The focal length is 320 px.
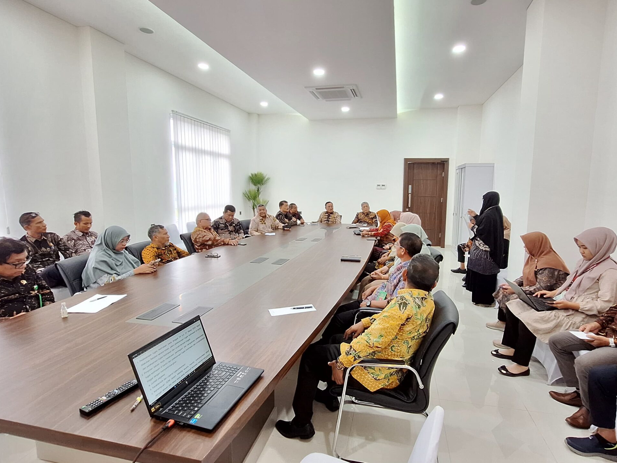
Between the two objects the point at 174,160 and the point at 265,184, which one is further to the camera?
the point at 265,184

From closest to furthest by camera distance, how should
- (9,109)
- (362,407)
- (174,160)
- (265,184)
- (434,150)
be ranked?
(362,407) < (9,109) < (174,160) < (434,150) < (265,184)

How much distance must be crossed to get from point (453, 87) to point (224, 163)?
17.5 feet

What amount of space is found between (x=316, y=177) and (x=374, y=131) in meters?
1.90

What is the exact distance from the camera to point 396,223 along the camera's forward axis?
15.4ft

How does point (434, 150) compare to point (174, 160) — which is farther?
point (434, 150)

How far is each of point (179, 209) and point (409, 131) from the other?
5.59 metres

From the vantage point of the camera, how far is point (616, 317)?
190 centimetres

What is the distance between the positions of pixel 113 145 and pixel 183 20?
227 centimetres

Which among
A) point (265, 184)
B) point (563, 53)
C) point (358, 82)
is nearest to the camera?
point (563, 53)

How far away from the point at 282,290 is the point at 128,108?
14.8 feet

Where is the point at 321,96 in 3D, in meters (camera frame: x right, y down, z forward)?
(0.29, -2.57, 6.12)

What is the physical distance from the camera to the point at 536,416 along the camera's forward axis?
2.01 m

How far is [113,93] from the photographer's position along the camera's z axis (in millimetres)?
4869

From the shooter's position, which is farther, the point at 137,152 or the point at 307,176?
the point at 307,176

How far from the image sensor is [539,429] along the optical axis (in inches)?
74.8

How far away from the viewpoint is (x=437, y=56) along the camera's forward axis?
4.62 m

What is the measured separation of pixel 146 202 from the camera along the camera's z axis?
5.79 m

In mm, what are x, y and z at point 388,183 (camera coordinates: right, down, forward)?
(2107, -1245, 8132)

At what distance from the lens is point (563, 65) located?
9.68 feet

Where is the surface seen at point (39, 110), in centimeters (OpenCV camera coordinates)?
(-321, -146, 419)

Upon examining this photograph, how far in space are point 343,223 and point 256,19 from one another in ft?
14.2

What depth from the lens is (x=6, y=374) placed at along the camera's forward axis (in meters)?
1.39
